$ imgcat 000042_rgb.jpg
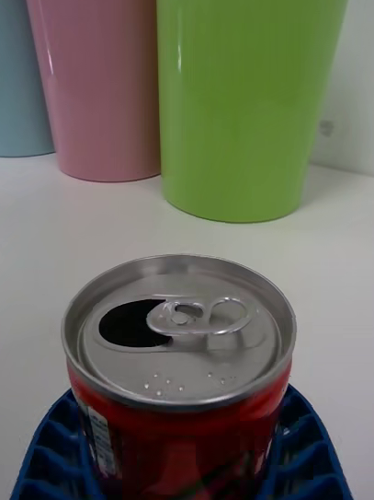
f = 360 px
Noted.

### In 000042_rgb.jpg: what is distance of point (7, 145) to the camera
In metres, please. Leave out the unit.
0.466

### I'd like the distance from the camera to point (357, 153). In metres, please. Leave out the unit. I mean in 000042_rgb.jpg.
0.455

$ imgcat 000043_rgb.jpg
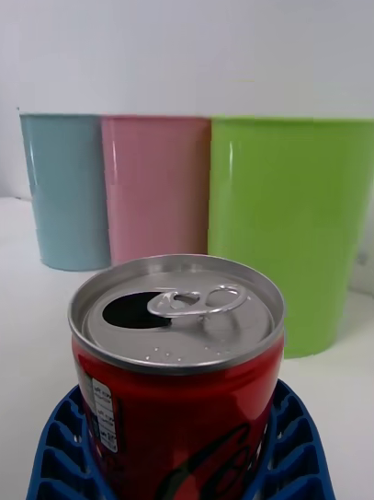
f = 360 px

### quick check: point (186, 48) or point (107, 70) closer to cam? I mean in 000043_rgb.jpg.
point (186, 48)

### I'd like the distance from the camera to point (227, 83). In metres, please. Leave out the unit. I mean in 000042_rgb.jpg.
0.282

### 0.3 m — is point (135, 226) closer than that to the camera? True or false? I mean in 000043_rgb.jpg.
false

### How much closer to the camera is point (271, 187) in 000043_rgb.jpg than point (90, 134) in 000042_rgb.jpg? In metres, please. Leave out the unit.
0.080

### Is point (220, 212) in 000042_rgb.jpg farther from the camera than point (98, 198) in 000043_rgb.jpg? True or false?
false

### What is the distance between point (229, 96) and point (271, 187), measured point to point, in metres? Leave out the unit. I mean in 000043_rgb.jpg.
0.300

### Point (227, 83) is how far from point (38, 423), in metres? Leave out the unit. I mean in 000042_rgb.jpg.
0.260

